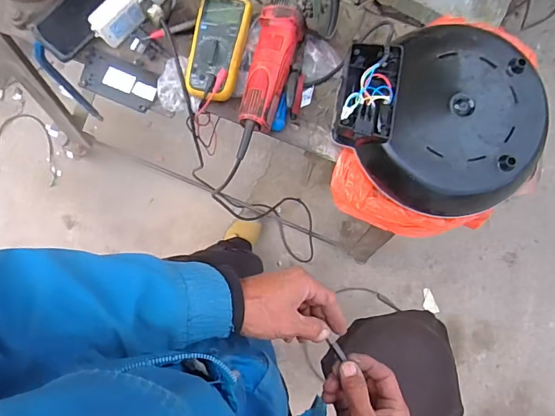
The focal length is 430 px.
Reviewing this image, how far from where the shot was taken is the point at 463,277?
143.1 centimetres

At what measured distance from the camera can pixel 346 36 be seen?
793 mm

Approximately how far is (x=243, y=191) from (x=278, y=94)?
0.707 meters

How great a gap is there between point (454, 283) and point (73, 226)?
1.270 metres

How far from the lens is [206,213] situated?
1.419m

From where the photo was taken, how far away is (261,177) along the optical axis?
1435 mm

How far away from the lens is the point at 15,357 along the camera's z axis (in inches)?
12.21

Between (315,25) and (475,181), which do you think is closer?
(475,181)

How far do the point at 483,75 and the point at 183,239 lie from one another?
1039 mm

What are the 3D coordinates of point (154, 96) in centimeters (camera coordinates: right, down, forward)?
(-21.0, -19.1, 74.7)

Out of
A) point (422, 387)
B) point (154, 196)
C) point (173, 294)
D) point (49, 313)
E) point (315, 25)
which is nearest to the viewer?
point (49, 313)

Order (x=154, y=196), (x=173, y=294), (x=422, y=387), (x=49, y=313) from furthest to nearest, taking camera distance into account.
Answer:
(x=154, y=196) → (x=422, y=387) → (x=173, y=294) → (x=49, y=313)

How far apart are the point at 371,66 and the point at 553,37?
1.364 m

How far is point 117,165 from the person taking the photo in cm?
142.3

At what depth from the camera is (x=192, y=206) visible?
141.7 centimetres

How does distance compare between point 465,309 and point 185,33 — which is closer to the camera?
point 185,33

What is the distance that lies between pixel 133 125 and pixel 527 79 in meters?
1.189

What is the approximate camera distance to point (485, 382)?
1.416 meters

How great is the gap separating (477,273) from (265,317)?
1.243 m

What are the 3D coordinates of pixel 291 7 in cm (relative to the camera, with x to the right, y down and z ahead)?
(2.3, -33.0, 72.0)

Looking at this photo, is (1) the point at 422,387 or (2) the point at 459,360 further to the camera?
(2) the point at 459,360

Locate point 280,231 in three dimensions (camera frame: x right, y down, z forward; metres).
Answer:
(0.010, 0.077, 1.400)

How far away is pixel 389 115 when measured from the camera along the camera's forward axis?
661 millimetres
